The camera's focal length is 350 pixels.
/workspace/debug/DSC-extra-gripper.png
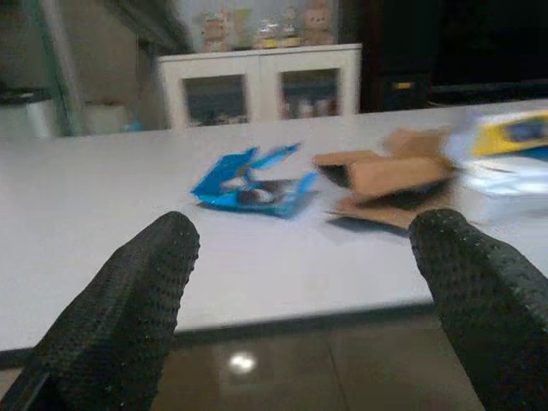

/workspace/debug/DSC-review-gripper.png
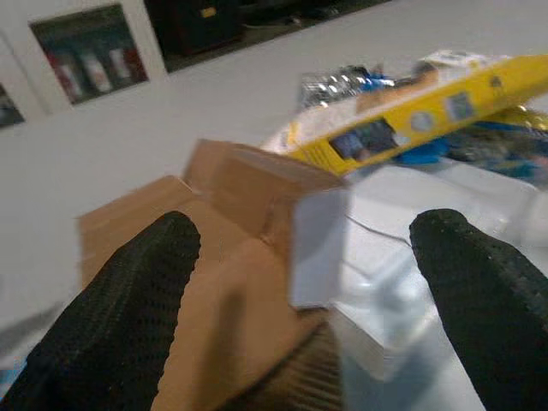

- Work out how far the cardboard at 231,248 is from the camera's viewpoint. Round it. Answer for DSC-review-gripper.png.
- 19 cm
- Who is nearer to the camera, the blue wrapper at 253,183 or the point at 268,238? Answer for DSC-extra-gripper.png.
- The point at 268,238
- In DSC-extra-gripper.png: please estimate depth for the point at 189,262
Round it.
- 10 cm
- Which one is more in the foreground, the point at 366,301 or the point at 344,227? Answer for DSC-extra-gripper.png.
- The point at 366,301
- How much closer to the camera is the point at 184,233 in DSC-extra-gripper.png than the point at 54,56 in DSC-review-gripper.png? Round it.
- 85 cm
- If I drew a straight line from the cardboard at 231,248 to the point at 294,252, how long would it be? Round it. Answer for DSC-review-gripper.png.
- 8 cm
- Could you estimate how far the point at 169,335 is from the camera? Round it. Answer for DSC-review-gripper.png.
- 8 cm
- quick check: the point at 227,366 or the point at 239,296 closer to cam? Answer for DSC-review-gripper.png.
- The point at 227,366
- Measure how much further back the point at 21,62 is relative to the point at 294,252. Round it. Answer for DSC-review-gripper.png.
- 75 cm
